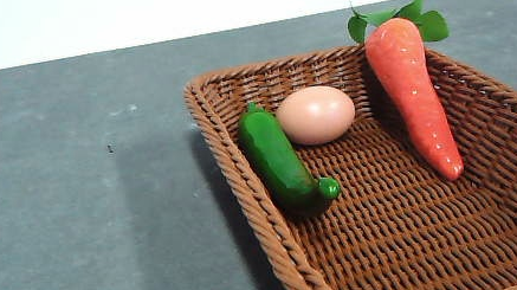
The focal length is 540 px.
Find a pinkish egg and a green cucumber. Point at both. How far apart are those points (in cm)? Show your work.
Pinkish egg: pixel (315, 116), depth ≈ 39.1 cm
Green cucumber: pixel (279, 160), depth ≈ 35.0 cm
Gap across the image ≈ 4.6 cm
Depth gap = 39.1 - 35.0 = 4.1 cm
Total distance = √(gap across the image² + depth gap²) = √(4.6² + 4.1²) = 6.2 cm
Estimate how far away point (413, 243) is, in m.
0.311
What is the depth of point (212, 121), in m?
0.341
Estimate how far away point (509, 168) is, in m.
0.331
